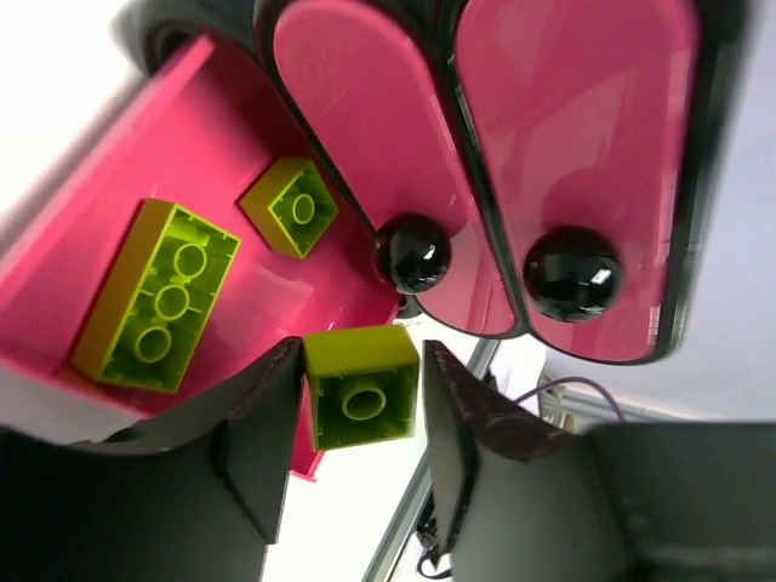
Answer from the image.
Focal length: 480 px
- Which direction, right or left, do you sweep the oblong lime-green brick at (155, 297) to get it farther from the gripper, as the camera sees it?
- Left
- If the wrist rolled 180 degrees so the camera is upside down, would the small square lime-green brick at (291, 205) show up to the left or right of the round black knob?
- Right
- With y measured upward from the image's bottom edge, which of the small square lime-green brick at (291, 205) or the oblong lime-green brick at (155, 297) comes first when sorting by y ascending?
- The oblong lime-green brick
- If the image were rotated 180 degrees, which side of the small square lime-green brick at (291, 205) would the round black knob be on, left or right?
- Left
